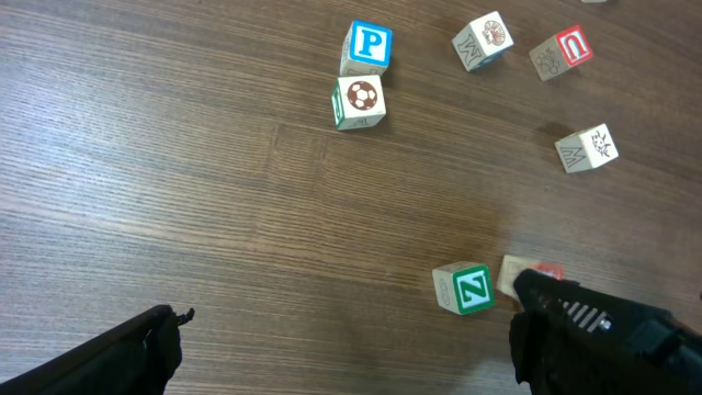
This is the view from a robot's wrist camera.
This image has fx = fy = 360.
What's the hand-relative offset to the arch-letter cube at (366,49)?
(A) 0 in right, 2 in up, 8 in forward
(B) 0 in right, 2 in down, 8 in forward
(A) 0 in right, 2 in up, 8 in forward
